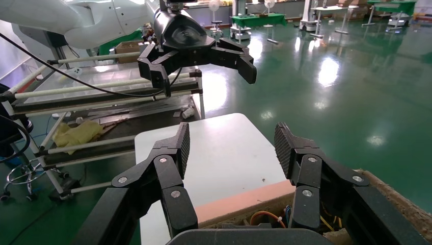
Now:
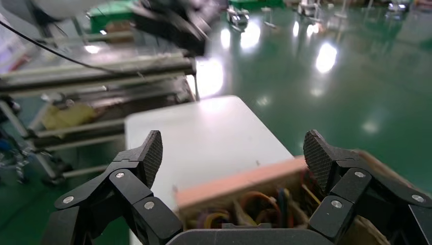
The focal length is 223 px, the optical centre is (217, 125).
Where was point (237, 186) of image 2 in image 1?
[246, 205]
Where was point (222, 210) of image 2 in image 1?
hidden
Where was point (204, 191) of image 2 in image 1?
[216, 210]
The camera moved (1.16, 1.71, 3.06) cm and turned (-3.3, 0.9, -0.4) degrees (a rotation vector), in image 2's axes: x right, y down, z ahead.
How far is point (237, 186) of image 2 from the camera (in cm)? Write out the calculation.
In image 1: (246, 205)
Lens distortion: small
Corrected for the turn = (246, 205) rotated by (3.3, -0.9, 0.4) degrees = (241, 191)
Parallax in y = 191 - 186 = 5 px, too small to triangulate
Depth ≈ 36.9 cm
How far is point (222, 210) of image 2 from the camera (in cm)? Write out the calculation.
In image 1: hidden, so can't triangulate
Depth ≈ 36.1 cm
